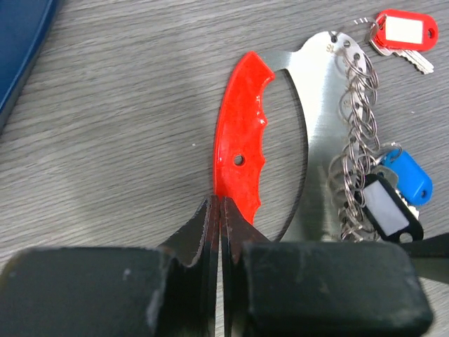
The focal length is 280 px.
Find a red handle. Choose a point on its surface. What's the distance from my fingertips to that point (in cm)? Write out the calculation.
Where the fingertips would meet: pixel (218, 203), depth ≈ 14.9 cm
Red handle: pixel (239, 161), depth ≈ 15.5 cm
Ahead = object depth − fingertip depth = 15.5 − 14.9 = 0.6 cm
Right of the fingertips ≈ 1.1 cm
Down from the fingertips ≈ -2.3 cm
Straight-line distance = √(ahead² + right² + down²) = √(0.6² + 1.1² + (-2.3)²) = 2.6 cm
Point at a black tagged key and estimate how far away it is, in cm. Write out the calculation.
Position in the image: (390, 217)
Edge pixels: (372, 224), (402, 201)
Apparent size = √((402 − 372)² + (224 − 201)²) = 38 px
Real size ≈ 2.0 cm
Depth = focal length × real size ÷ apparent size = 280 × 2.0 ÷ 38 = 14.7 cm
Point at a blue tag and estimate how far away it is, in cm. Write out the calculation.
Position in the image: (415, 186)
Edge pixels: (390, 153), (427, 201)
Apparent size = √((427 − 390)² + (201 − 153)²) = 61 px
Real size ≈ 3.8 cm
Depth = focal length × real size ÷ apparent size = 280 × 3.8 ÷ 61 = 17.4 cm
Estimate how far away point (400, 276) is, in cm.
3.2
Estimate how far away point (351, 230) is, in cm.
17.2
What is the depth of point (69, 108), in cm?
13.6
